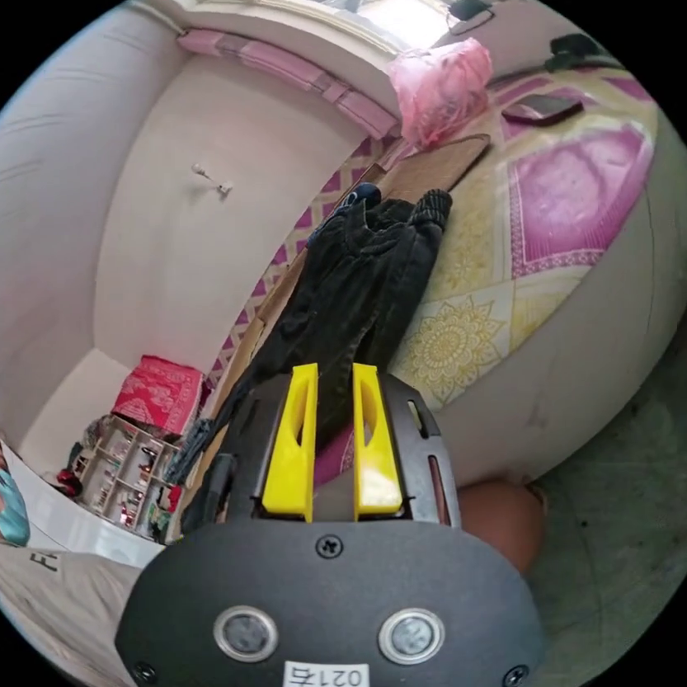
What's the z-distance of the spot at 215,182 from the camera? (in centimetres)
About 169.3 cm.
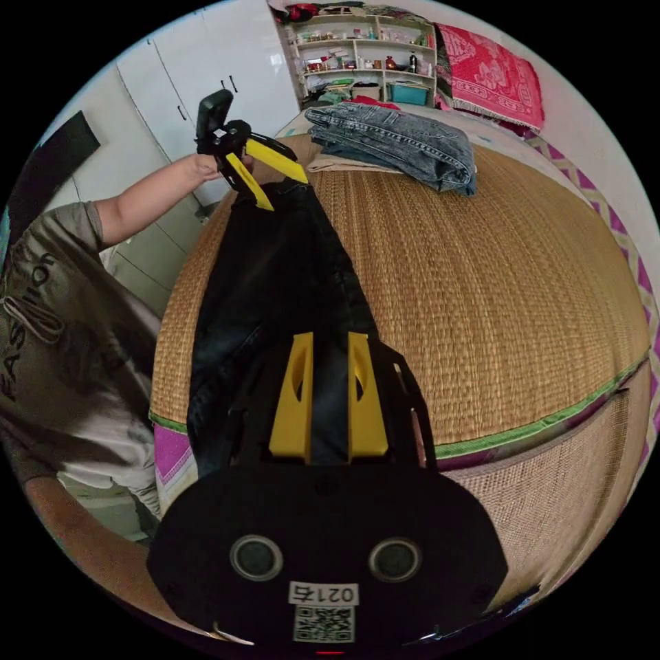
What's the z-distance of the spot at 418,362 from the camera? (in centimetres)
About 23.3 cm.
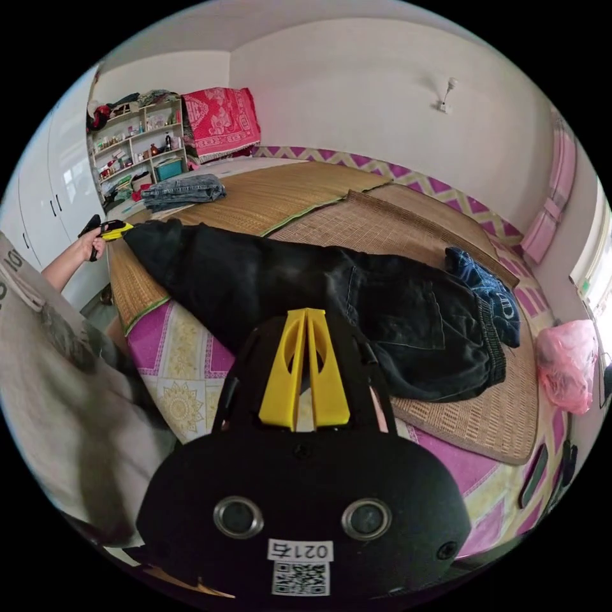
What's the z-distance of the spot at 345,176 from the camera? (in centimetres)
About 120.3 cm.
